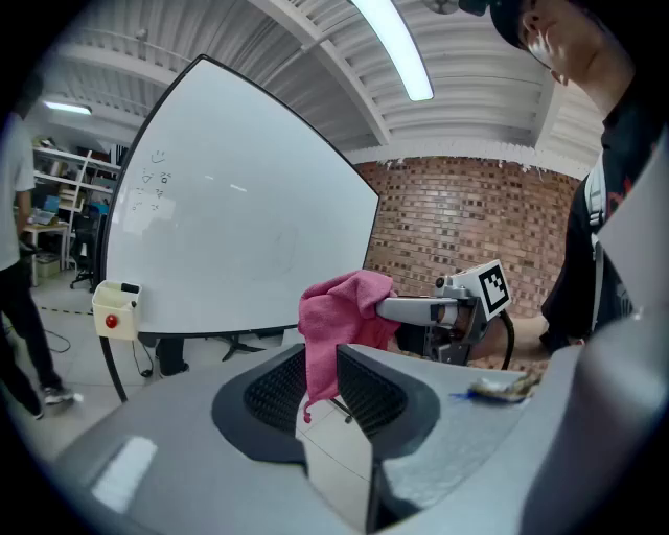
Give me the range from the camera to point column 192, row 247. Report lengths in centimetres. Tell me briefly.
Approximately 36.8 centimetres.
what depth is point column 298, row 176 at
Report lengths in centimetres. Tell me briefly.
58.2 centimetres, roughly.
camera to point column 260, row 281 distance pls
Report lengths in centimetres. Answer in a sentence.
The camera is 56.6 centimetres from point column 260, row 281.
